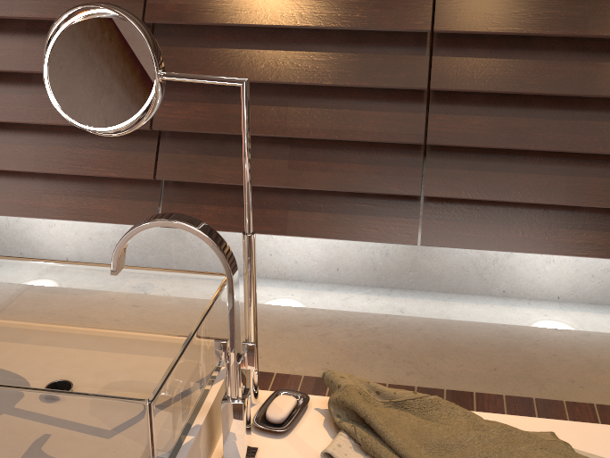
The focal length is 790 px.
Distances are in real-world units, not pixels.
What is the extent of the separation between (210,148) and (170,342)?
176 centimetres

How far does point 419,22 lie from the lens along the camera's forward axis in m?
2.57

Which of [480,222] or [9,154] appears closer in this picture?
[480,222]

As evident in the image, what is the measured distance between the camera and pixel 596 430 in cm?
116

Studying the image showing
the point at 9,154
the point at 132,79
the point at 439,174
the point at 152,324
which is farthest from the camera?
the point at 9,154

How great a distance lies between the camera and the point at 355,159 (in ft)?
9.27

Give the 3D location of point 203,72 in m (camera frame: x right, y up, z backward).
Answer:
(-0.35, 0.54, -2.76)

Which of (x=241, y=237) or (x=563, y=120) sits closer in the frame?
(x=563, y=120)

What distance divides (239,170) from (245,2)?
59 centimetres

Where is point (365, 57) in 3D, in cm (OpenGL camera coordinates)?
(20, 58, -268)

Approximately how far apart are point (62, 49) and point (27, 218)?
2.34m

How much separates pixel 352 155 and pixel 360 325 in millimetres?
605

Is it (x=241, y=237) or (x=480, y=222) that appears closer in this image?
(x=480, y=222)

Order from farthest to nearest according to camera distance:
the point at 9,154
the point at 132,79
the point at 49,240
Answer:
1. the point at 49,240
2. the point at 9,154
3. the point at 132,79

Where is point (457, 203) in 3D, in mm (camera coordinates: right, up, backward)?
(552, 93, -2841)

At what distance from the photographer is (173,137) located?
2941mm

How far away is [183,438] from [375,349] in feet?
5.25

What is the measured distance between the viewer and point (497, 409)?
2.24 m

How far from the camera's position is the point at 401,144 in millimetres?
2809

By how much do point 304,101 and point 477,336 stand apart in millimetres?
1004

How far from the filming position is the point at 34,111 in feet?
9.64

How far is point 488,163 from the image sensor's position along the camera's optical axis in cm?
275

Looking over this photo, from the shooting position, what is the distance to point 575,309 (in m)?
2.96
